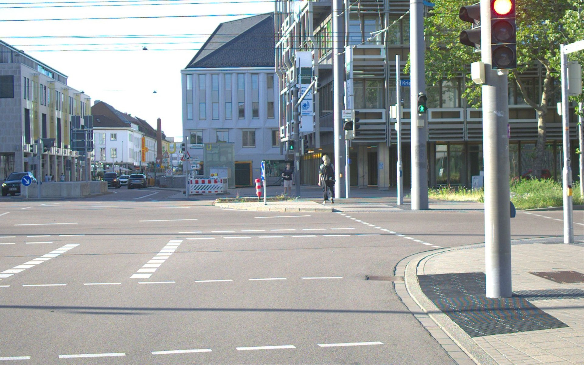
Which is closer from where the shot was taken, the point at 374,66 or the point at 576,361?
the point at 576,361

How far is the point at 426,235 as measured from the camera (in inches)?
835

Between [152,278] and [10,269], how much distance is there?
8.34ft

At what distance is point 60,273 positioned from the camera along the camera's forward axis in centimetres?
1421

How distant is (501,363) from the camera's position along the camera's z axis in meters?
7.95

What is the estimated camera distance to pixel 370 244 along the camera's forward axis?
19221 millimetres

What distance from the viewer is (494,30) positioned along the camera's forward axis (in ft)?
201

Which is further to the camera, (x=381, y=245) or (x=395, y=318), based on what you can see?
(x=381, y=245)

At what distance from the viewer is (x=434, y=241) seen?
1974 centimetres

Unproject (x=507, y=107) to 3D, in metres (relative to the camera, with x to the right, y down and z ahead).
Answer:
(13.89, -4.52, 66.43)

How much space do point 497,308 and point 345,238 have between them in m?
9.82

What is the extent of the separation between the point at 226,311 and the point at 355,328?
1.63 meters

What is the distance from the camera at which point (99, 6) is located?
34259mm

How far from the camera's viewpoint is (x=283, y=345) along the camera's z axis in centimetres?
861

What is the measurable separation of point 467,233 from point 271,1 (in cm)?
1477

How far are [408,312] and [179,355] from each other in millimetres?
3229

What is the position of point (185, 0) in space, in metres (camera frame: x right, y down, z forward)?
(-3.41, -5.79, 34.00)

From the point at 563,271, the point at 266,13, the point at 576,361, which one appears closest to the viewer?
the point at 576,361

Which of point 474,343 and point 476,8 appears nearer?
point 474,343

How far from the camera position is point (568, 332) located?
8971mm

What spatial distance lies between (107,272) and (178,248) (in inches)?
160

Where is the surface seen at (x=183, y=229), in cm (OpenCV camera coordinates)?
(-237, 113, 2314)

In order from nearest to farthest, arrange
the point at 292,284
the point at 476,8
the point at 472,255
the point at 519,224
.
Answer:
the point at 292,284 → the point at 472,255 → the point at 519,224 → the point at 476,8
